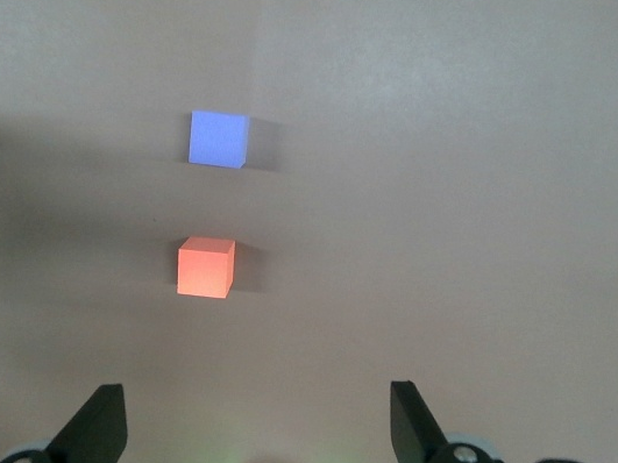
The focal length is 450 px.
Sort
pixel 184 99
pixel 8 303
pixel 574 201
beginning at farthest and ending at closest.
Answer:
pixel 8 303 > pixel 574 201 > pixel 184 99

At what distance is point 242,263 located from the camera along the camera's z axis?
0.620 m

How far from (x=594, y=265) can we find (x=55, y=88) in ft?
2.452

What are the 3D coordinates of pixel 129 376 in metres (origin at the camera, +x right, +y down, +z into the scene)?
(-0.271, 0.219, 0.668)

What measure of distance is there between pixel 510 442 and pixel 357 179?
47.1 centimetres

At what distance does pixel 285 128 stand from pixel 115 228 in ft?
0.886

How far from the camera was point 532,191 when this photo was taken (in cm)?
59.3

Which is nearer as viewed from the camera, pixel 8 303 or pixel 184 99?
pixel 184 99

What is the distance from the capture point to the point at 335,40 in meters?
0.543

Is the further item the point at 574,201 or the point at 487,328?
the point at 487,328

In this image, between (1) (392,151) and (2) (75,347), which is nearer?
(1) (392,151)

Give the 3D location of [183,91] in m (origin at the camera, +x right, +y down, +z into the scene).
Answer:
(-0.158, -0.177, 0.558)

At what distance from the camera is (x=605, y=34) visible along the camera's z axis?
54.2 cm

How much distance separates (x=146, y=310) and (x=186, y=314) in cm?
6.0

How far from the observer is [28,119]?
1.858 feet

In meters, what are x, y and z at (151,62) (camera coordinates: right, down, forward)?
(-0.196, -0.211, 0.548)

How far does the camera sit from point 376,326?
646 millimetres

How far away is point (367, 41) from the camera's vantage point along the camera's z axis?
1.782 feet

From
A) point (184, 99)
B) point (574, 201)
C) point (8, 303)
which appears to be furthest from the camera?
point (8, 303)

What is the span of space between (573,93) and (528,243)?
19.5 centimetres

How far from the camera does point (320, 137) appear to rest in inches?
22.60

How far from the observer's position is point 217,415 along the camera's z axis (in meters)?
0.687

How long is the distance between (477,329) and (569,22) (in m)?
0.406
